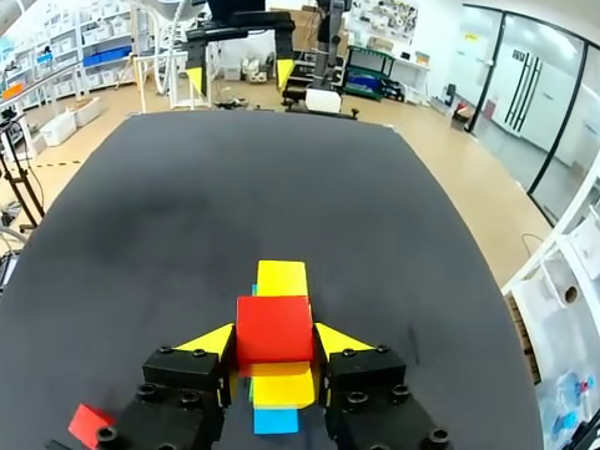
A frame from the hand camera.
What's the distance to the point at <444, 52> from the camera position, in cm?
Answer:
About 348.7 centimetres.
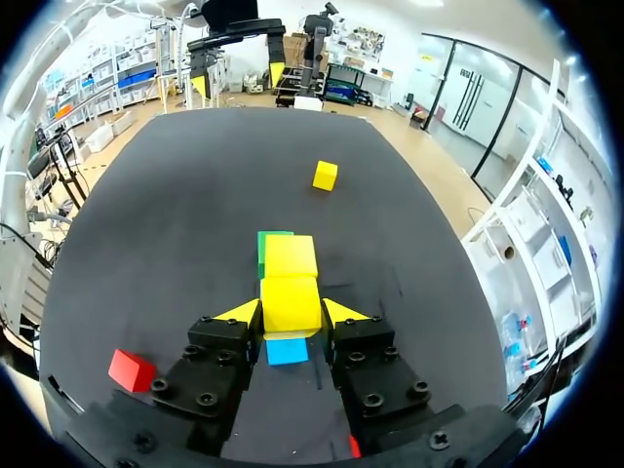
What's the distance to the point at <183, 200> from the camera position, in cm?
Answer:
About 25.4 centimetres.
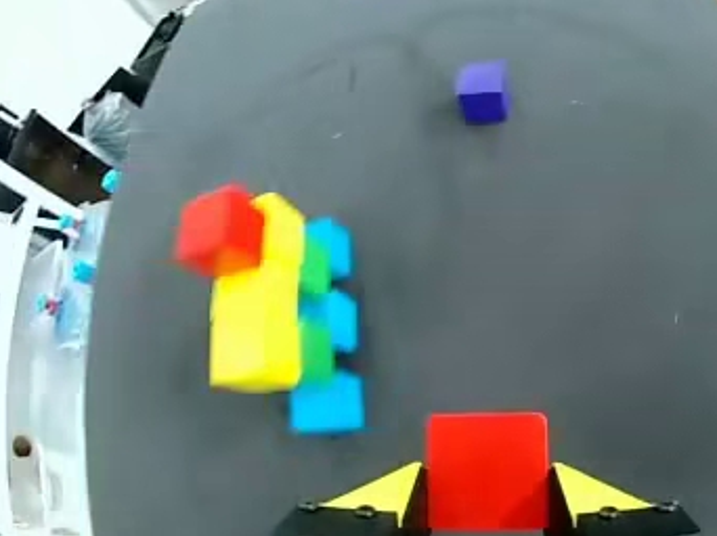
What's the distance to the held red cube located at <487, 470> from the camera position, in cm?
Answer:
About 9.7 centimetres.
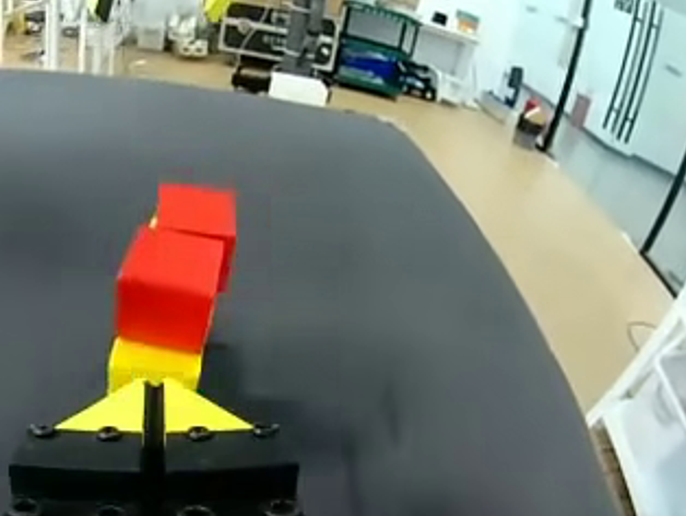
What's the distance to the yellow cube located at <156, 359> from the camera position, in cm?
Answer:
About 14.5 centimetres.
